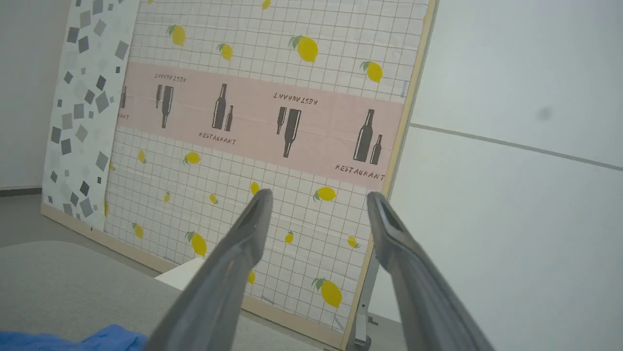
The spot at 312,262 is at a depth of 900 mm.
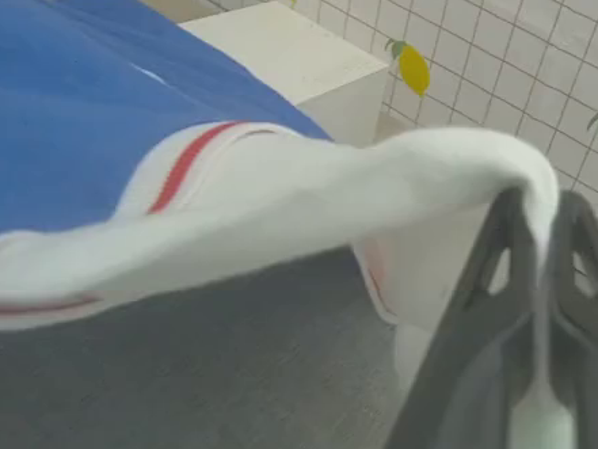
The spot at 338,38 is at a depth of 972 mm.
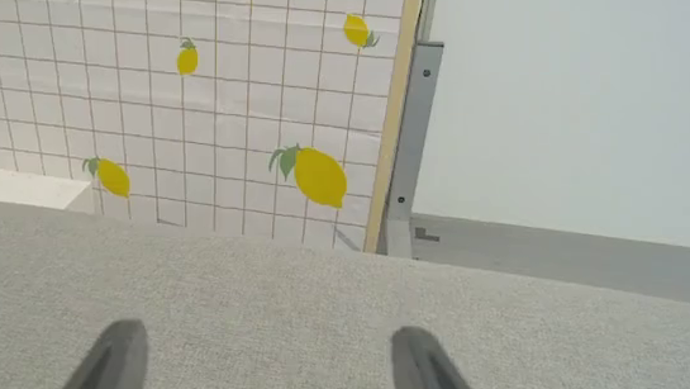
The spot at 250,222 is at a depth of 994 mm.
